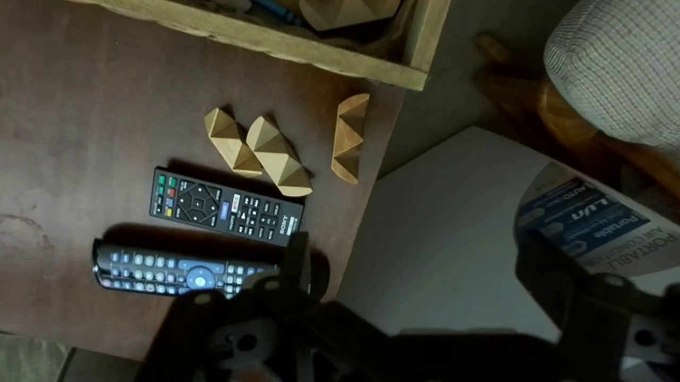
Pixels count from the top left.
Which side of the photo is the small remote at (133, 268) not on, left or right?
a) left
b) right
=> b
To keep the black remote at (199, 203) in view, which half of the photo should you cover, the right or left?
a) right
b) left
=> a
Does a leftward nudge carry the black remote at (199, 203) toward the centre or away from the centre of the image?
a) away from the centre
b) toward the centre
=> a
